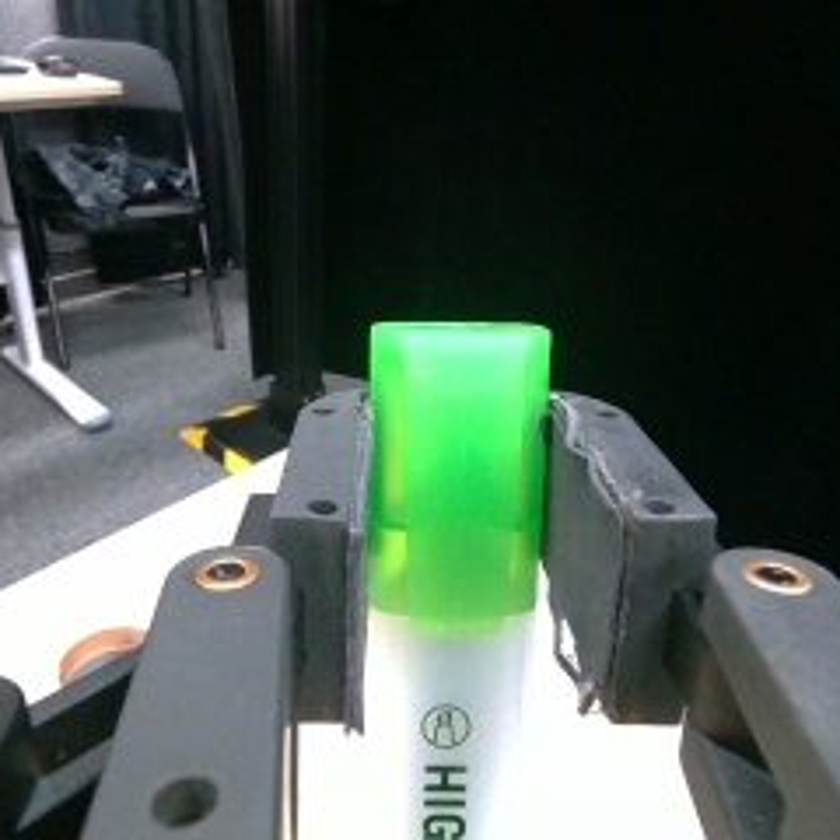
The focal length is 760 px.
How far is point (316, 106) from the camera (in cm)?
136.1
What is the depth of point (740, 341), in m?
1.03
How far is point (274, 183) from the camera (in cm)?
142.3
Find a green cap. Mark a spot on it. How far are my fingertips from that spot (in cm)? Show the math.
Where the fingertips would meet: pixel (460, 470), depth: about 11.4 cm
Green cap: pixel (460, 376), depth: about 9.8 cm
Forward = object depth - fingertip depth = 9.8 - 11.4 = -1.6 cm
Right of the fingertips: about -0.1 cm
Down from the fingertips: about -1.3 cm
Distance = sqrt(forward^2 + right^2 + down^2) = sqrt((-1.6)^2 + (-0.1)^2 + (-1.3)^2) = 2.1 cm
